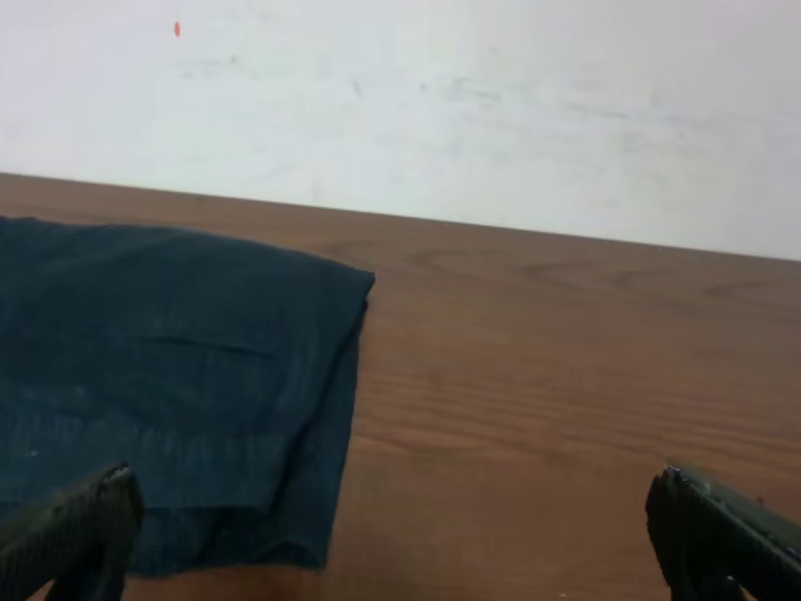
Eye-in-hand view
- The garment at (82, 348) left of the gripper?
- Yes
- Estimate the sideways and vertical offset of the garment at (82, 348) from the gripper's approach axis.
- 173 millimetres left, 80 millimetres down
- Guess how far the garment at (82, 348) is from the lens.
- 294 millimetres
